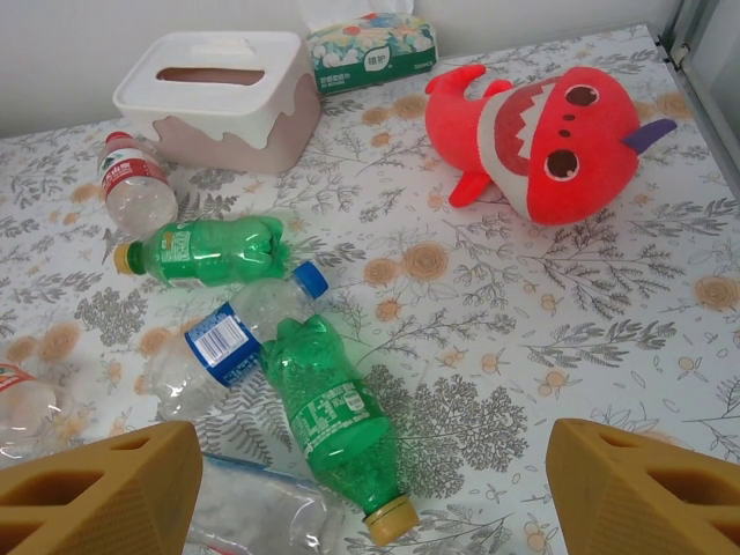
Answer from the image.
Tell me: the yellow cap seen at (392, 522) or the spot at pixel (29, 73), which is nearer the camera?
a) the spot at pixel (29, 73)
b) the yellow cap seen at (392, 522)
b
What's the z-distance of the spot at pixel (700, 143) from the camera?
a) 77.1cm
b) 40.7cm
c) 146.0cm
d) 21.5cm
b
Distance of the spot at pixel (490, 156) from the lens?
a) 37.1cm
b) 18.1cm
a
